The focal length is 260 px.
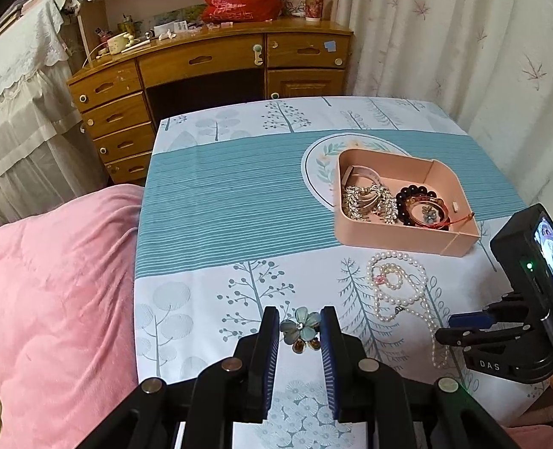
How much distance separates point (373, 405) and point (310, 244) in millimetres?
239

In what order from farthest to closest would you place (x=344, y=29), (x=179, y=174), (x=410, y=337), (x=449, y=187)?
(x=344, y=29) > (x=179, y=174) > (x=449, y=187) > (x=410, y=337)

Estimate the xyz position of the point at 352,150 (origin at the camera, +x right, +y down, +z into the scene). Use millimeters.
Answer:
(98, -100, 328)

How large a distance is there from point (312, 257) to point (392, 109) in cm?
42.2

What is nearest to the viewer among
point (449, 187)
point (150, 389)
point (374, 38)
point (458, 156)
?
point (150, 389)

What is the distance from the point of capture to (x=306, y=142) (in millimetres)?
410

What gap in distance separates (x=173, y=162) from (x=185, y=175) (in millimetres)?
44

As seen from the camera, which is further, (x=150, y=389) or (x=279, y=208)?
(x=279, y=208)

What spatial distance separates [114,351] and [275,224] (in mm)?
357

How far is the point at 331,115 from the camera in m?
0.465

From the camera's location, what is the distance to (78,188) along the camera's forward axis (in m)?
0.989

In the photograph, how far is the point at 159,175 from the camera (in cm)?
37.2

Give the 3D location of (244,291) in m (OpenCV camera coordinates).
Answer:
(-0.033, 0.068, 0.262)

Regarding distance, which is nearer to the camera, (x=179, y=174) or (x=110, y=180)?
(x=179, y=174)

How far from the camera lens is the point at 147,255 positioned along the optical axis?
0.945 feet

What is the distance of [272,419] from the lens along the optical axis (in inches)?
7.28

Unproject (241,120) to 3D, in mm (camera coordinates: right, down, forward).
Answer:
(-66, -191, 454)

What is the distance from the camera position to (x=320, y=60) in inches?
35.56

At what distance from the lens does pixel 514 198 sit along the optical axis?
35.0 centimetres

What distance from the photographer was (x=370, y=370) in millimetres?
70

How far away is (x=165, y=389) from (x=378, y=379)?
0.067 metres

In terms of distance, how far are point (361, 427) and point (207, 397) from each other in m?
0.200

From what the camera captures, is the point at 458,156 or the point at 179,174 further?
the point at 458,156
